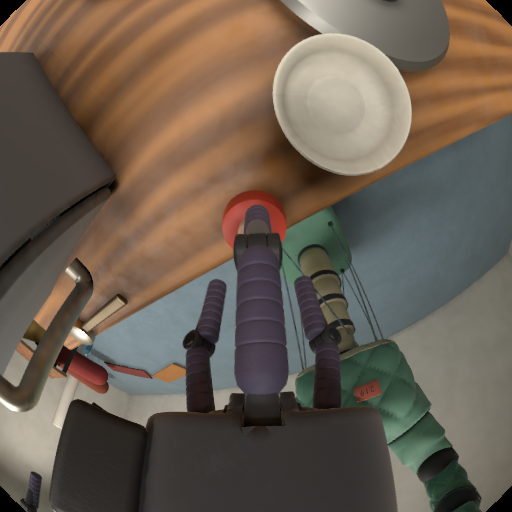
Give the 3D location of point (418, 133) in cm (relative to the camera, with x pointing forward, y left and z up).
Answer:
(13.5, -16.2, 12.2)

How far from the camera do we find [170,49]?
0.321 feet

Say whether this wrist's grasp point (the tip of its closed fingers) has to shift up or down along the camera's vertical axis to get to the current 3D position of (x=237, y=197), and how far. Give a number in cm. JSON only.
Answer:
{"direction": "up", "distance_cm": 6.2}

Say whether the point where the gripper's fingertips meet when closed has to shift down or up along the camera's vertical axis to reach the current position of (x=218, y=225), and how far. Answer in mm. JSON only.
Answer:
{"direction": "up", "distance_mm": 41}

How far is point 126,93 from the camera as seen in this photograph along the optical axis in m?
0.116

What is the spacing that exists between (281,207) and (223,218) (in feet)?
0.168

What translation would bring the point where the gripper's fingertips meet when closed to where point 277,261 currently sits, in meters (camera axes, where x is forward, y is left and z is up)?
(-0.066, -0.005, 0.010)

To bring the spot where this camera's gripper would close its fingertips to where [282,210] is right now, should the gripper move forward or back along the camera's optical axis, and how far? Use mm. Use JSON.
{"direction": "forward", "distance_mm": 43}

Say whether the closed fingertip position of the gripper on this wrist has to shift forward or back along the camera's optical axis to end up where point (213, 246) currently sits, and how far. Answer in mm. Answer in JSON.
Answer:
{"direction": "forward", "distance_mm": 79}

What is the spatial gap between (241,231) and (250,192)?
35 millimetres

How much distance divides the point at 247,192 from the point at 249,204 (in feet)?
0.055

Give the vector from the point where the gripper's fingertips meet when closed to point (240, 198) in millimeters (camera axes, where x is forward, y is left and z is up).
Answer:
(36, 15, 60)

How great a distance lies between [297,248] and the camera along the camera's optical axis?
1.094 m

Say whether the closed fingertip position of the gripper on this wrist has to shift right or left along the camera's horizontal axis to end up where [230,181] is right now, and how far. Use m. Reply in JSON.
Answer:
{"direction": "left", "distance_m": 0.025}

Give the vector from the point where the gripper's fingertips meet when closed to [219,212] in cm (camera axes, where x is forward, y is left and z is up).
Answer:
(5.7, 3.7, 5.2)

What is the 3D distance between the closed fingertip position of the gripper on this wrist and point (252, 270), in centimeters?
7.3

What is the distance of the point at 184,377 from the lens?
2668 millimetres

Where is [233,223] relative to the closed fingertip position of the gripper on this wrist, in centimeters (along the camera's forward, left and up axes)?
(4.0, 2.1, 3.9)

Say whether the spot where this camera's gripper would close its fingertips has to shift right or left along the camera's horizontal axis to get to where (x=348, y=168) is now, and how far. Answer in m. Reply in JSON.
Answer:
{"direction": "right", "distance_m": 0.067}

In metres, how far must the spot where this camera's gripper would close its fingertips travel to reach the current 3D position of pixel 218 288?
0.031
